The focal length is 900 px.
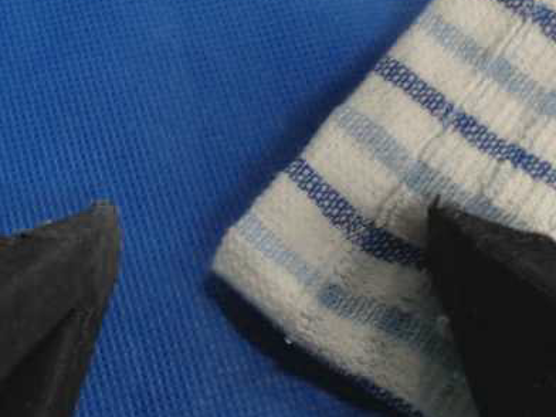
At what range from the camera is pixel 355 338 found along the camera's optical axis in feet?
0.465

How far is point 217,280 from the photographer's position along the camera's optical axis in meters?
0.152

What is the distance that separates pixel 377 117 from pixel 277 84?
0.022 meters

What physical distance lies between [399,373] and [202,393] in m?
0.032

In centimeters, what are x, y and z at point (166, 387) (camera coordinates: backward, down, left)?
(-14.6, 2.9, 1.8)

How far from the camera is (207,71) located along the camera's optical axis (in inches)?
6.50

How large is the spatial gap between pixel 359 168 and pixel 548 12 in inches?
1.78

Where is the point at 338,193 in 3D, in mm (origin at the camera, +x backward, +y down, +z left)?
(-149, -2, -10)

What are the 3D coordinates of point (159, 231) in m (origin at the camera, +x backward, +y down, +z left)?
(-0.154, 0.004, 0.020)

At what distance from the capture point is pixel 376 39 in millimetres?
168

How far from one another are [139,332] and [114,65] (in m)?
0.050

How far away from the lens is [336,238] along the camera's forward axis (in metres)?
0.147

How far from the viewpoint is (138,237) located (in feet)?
0.505

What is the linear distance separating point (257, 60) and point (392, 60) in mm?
25

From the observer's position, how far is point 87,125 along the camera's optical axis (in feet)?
0.529

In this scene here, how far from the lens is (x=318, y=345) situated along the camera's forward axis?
0.142m

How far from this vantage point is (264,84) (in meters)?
0.164

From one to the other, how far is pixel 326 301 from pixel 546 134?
4.6 cm
